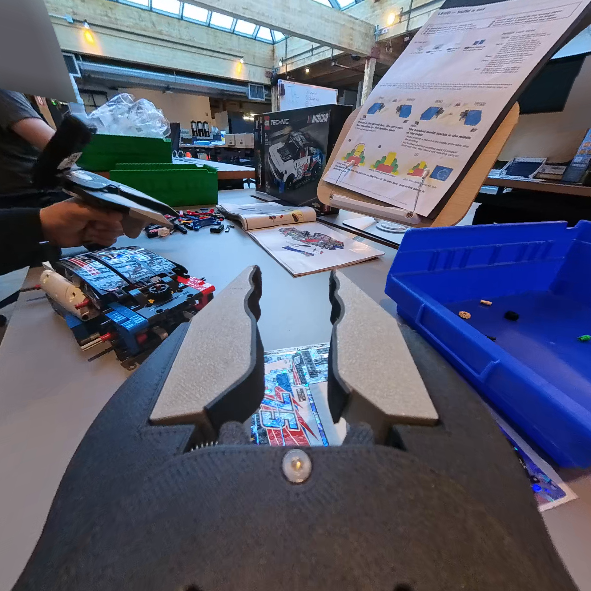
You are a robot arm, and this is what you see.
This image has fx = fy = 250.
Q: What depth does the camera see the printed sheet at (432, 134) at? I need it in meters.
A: Roughly 0.461 meters.
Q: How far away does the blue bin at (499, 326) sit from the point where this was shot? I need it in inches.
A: Roughly 11.5 inches from the viewpoint.
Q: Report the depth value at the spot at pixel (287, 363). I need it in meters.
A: 0.235 meters, roughly.
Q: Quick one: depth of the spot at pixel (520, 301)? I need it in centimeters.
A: 34.2 centimeters or so.
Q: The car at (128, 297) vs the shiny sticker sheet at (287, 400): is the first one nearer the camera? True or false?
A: false
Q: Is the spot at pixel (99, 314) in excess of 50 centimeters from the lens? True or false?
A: false
